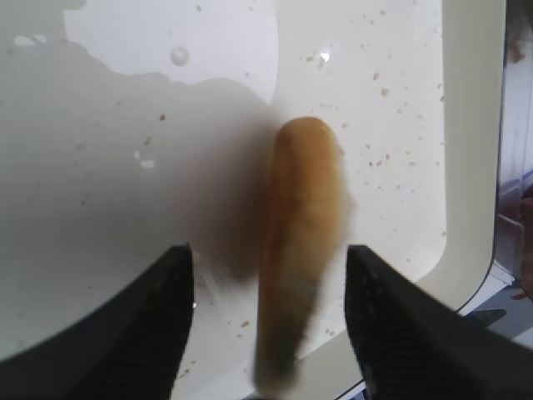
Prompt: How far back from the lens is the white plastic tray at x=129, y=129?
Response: Approx. 0.133m.

